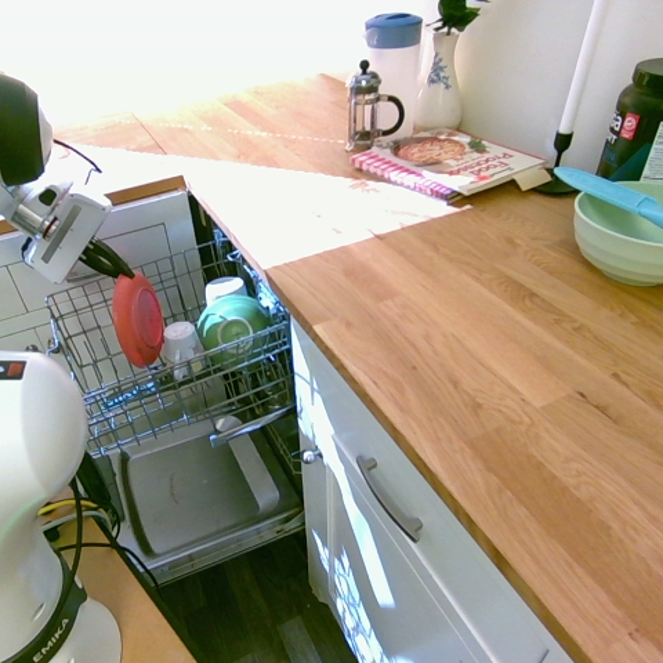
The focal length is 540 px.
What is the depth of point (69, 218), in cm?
95.8
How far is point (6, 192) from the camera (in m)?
0.855
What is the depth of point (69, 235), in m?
0.972
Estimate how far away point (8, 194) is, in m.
0.861
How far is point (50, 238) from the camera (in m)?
0.978
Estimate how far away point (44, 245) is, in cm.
98.6
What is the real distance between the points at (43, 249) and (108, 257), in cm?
11.9
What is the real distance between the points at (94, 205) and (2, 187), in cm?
14.7
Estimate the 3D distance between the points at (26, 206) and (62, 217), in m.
0.060
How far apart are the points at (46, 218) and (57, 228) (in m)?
0.028
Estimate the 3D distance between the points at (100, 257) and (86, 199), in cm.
11.4
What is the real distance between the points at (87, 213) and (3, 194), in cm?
13.9
